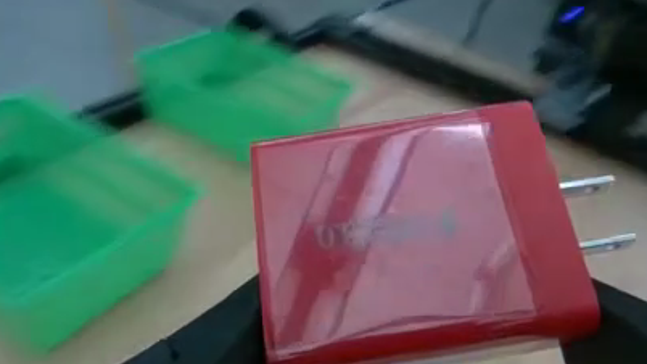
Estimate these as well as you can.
**Question:** Between pixel 395,33 and the glossy red plug-in charger block located at 412,240, which is nearer the lens?
**Answer:** glossy red plug-in charger block located at 412,240

**Question:** Can you estimate how far pixel 383,150 is from the glossy red plug-in charger block located at 412,240? (in centimetres)
**Answer:** 1.8

**Question:** For this image, determine the depth of pixel 47,73. (in centimetres)
**Answer:** 216.4

**Question:** Guess how far pixel 103,194 is from the lens. (in centimetres)
**Answer:** 33.5

**Question:** Taking depth into account, what's the distance between pixel 222,319 and pixel 419,260? (in centimetres)
**Answer:** 3.3

